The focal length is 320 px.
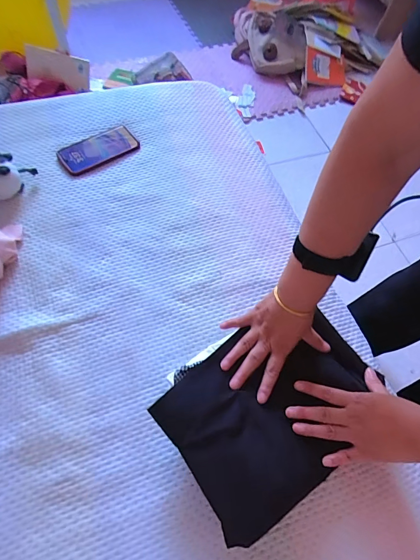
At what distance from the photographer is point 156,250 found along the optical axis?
62.0 centimetres

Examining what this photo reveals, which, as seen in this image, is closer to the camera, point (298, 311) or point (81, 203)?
point (298, 311)

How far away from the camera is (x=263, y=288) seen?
0.586 m

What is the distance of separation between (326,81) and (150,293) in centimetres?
175.4

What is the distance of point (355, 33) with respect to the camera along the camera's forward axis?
5.865 ft

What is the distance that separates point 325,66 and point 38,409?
6.613 ft

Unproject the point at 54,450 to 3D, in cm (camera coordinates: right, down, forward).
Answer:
(-22.0, 24.1, 46.2)

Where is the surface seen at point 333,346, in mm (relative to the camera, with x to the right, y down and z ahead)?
(199, 108, 522)

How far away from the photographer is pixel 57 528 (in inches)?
16.79

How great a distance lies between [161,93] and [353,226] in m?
0.706

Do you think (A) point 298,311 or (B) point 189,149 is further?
(B) point 189,149

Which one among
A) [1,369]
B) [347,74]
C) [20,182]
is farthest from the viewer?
[347,74]

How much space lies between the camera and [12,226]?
2.026 ft

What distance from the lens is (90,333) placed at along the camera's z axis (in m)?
0.538

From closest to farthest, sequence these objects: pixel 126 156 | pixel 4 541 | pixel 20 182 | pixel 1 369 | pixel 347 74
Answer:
pixel 4 541, pixel 1 369, pixel 20 182, pixel 126 156, pixel 347 74

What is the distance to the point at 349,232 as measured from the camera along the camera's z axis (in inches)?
14.76

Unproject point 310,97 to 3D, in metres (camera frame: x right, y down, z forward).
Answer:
(0.528, -0.956, 1.689)

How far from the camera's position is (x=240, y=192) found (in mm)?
694

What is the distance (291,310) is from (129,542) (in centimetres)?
36.8

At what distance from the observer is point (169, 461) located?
46.4 cm

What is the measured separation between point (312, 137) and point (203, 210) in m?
1.189

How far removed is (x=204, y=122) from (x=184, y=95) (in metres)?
0.124

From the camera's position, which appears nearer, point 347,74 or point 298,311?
point 298,311
